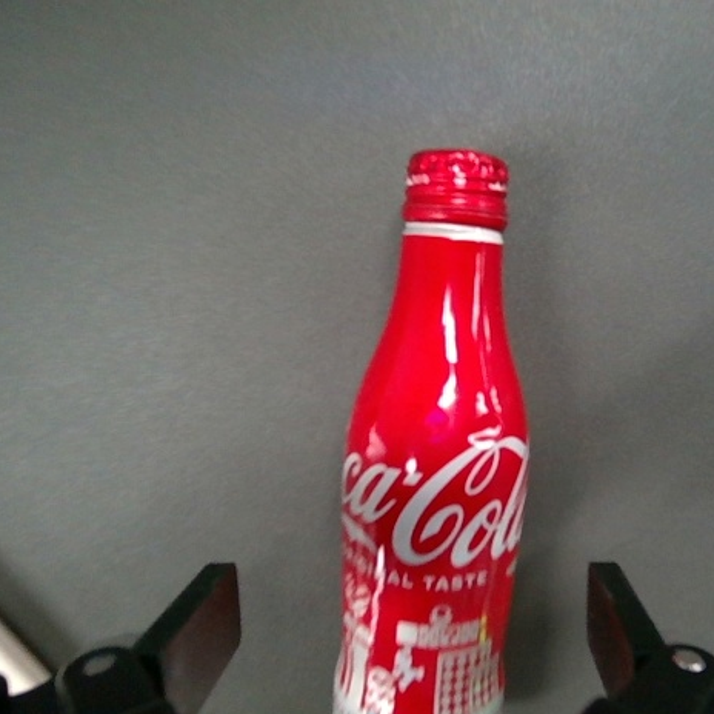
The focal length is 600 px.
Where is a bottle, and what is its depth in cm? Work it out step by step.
Pixel: (439, 439)
Edge pixels: (346, 441), (526, 448)
Apparent size = sqrt((526 - 346)^2 + (448 - 441)^2) = 180 px
Real size ≈ 4.5 cm
Depth = focal length * real size / apparent size = 600 * 4.5 / 180 = 15.0 cm
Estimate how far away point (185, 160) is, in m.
0.182
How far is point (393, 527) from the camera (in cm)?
14.0
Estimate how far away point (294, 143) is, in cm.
18.1
